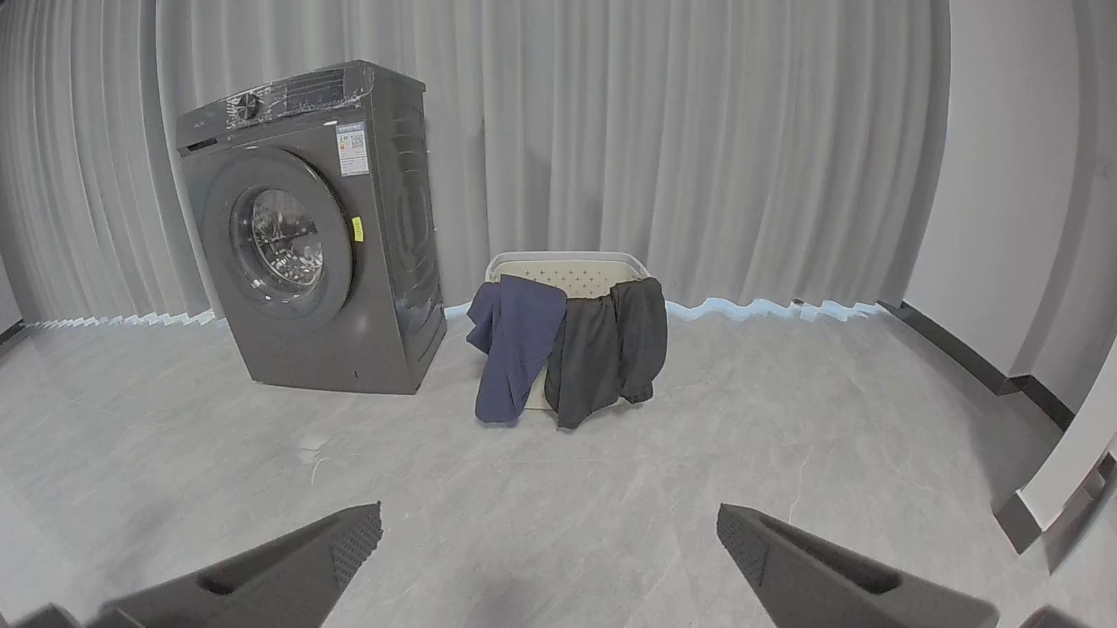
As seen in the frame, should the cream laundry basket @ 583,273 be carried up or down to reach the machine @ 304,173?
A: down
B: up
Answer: B
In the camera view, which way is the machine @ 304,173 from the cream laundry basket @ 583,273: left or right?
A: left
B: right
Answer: A
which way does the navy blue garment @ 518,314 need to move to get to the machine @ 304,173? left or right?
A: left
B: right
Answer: A
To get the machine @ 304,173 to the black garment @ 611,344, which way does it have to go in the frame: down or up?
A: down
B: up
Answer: A
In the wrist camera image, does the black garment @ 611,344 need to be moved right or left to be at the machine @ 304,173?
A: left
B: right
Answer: A
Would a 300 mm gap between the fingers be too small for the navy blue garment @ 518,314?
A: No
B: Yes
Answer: A
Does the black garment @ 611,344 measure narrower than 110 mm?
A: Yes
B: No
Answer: B
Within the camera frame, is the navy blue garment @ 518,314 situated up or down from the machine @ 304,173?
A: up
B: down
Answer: B
